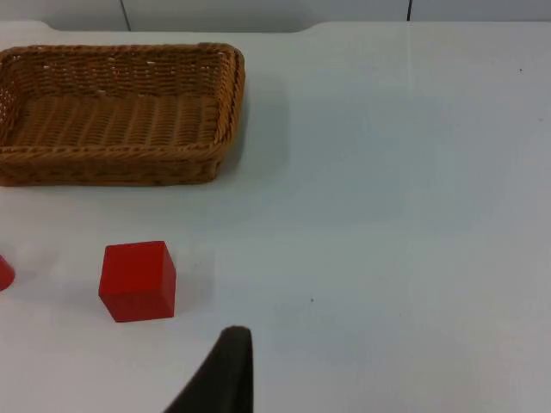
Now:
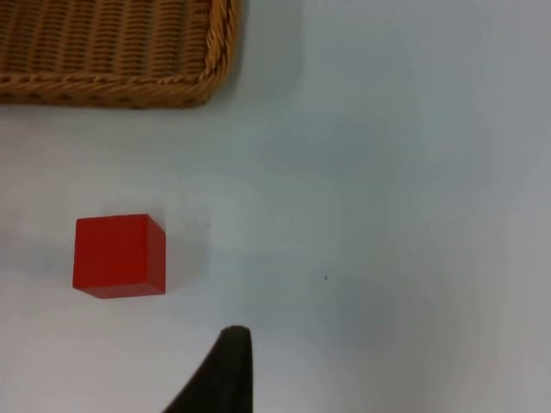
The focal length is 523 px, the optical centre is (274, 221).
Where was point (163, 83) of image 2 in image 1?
[182, 149]
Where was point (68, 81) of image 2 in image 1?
[108, 150]
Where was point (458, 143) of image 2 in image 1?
[416, 202]
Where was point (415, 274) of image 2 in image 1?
[389, 296]
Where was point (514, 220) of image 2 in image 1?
[468, 254]
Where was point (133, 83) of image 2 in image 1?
[160, 150]
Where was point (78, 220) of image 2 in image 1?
[107, 247]
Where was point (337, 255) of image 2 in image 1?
[323, 284]
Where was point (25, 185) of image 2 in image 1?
[60, 240]
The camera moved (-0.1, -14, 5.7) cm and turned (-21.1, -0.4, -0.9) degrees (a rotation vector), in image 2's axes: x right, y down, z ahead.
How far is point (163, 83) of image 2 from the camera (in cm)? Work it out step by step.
In image 1: (182, 149)
Lens distortion: small
Without the rotation = (182, 149) rotated by (21.1, 0.4, 0.9) degrees = (177, -70)
Parallax in y = -70 - 83 = -153 px
Pixels from centre = -70 - 221 = -291 px
Depth = (focal length * move down - pixels from centre * move ahead) / parallax = (523 * (-14) - (-291) * 5.7) / (-153) = (-7322 - (-1658.7)) / (-153) = -5663.3 / (-153) = 37.0 cm
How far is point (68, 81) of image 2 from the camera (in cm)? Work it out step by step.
In image 1: (108, 150)
Lens distortion: small
Without the rotation = (108, 150) rotated by (21.1, 0.4, 0.9) degrees = (93, -70)
Parallax in y = -70 - 81 = -151 px
Pixels from centre = -70 - 221 = -291 px
Depth = (focal length * move down - pixels from centre * move ahead) / parallax = (523 * (-14) - (-291) * 5.7) / (-151) = (-7322 - (-1658.7)) / (-151) = -5663.3 / (-151) = 37.5 cm
